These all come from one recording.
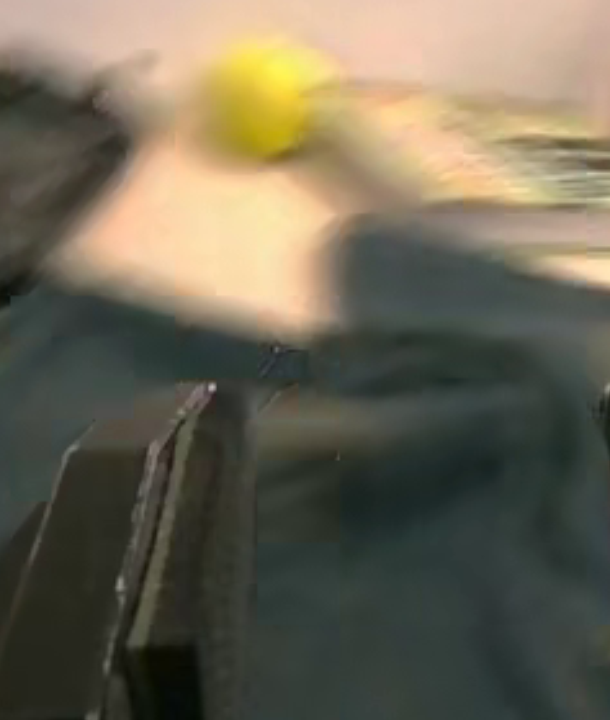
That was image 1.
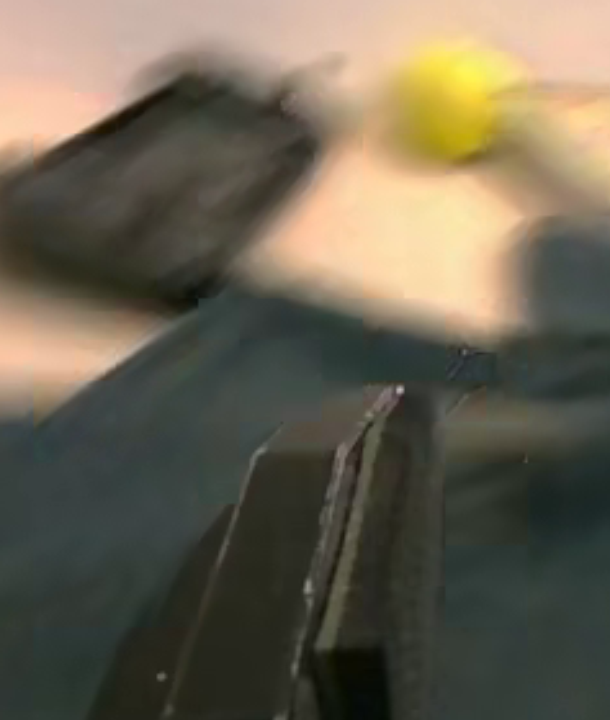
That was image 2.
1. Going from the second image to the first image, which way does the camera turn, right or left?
right
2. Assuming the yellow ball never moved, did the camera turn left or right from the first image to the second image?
left
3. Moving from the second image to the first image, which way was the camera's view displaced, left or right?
right
